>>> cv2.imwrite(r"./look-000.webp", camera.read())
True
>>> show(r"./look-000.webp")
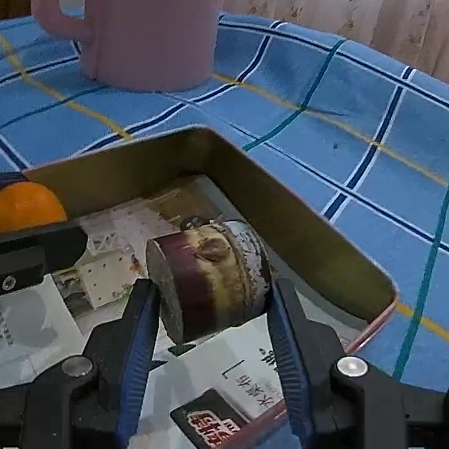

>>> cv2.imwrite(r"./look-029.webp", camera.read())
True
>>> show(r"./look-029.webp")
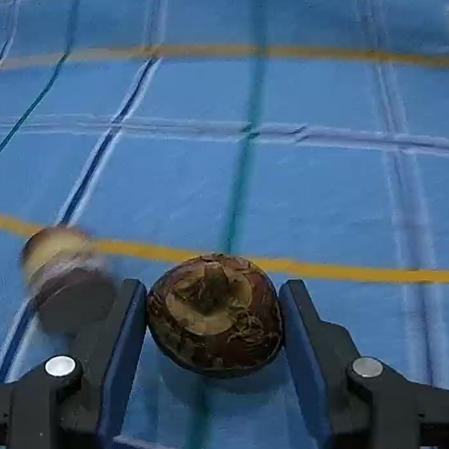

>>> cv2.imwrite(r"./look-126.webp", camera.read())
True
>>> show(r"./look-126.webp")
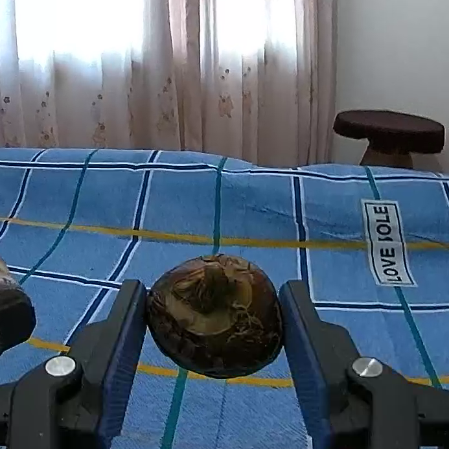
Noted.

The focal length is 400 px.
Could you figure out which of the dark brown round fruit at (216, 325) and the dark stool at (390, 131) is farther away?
The dark stool
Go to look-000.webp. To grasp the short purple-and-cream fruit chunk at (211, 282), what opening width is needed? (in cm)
3.3 cm
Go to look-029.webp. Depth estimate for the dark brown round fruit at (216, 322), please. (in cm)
10.4 cm
